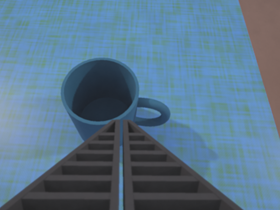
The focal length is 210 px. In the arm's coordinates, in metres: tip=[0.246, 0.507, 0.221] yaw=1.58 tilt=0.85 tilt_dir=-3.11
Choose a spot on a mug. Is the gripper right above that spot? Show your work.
Mug: pixel (106, 97)
Going straight down, the gripper lands at: (122, 176)
Gap right in the picture ≈ -0.023 m
Gap up in the picture ≈ 0.102 m
Picture right, in the arm's axes = (cos(yaw), sin(yaw)) = (cos(1.58), sin(1.58)) = (-0.009, 1.000)
Picture up, in the arm's axes = (-sin(yaw), cos(yaw)) = (-1.000, -0.009)
Move = gap right × picture right + gap up × picture up = -0.023 × (-0.009, 1.000) + 0.102 × (-1.000, -0.009) = (-0.102, -0.024) m
Goal = tip + move = (0.246, 0.507) + (-0.102, -0.024) = (0.144, 0.483) m
Length of the move = √((-0.102)² + (-0.024)²) = 0.105 m
Lined up (within 0.02 m)? 0.105 ≥ 0.02, so no
